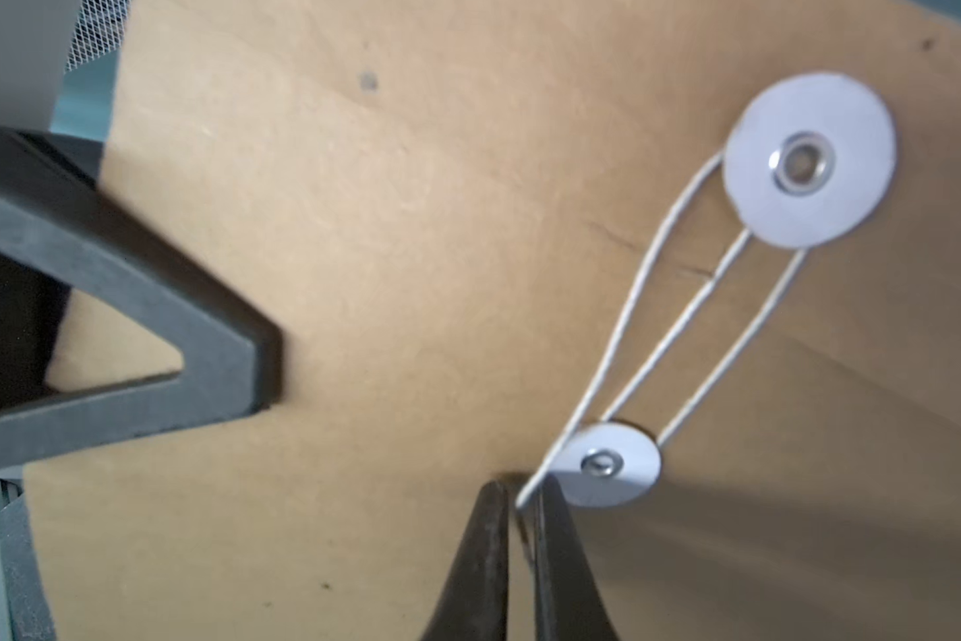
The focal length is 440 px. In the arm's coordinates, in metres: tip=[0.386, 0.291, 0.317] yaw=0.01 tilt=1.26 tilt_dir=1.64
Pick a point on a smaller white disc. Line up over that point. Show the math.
Smaller white disc: pixel (611, 464)
Going straight down, the gripper lands at: (521, 518)
Gap right in the image ≈ 0.020 m
Gap up in the image ≈ 0.004 m
Image right, in the arm's axes = (cos(yaw), sin(yaw)) = (cos(0.01), sin(0.01)) = (1.000, 0.010)
Image up, in the arm's axes = (-sin(yaw), cos(yaw)) = (-0.010, 1.000)
Move = gap right · image right + gap up · image up = 0.020 · (1.000, 0.010) + 0.004 · (-0.010, 1.000) = (0.020, 0.004) m
New position = tip + move = (0.386, 0.291) + (0.020, 0.004) = (0.406, 0.295) m
Distance to move = √(0.020² + 0.004²) = 0.02040 m
Lined up before moving (within 0.02 m)? 0.02040 ≥ 0.02, so no
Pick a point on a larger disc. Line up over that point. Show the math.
Larger disc: pixel (810, 161)
Going straight down, the gripper lands at: (521, 518)
Gap right in the image ≈ 0.055 m
Gap up in the image ≈ 0.024 m
Image right, in the arm's axes = (cos(yaw), sin(yaw)) = (cos(0.01), sin(0.01)) = (1.000, 0.010)
Image up, in the arm's axes = (-sin(yaw), cos(yaw)) = (-0.010, 1.000)
Move = gap right · image right + gap up · image up = 0.055 · (1.000, 0.010) + 0.024 · (-0.010, 1.000) = (0.055, 0.025) m
New position = tip + move = (0.386, 0.291) + (0.055, 0.025) = (0.441, 0.316) m
Distance to move = √(0.055² + 0.025²) = 0.060 m
Lined up before moving (within 0.02 m)? 0.060 ≥ 0.02, so no
